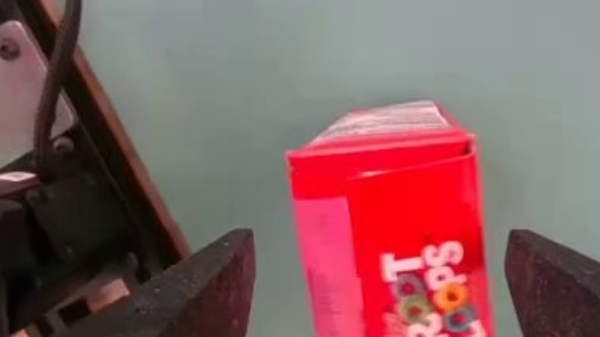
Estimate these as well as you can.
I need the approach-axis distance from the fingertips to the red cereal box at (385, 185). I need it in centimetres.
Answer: About 0.6 cm.
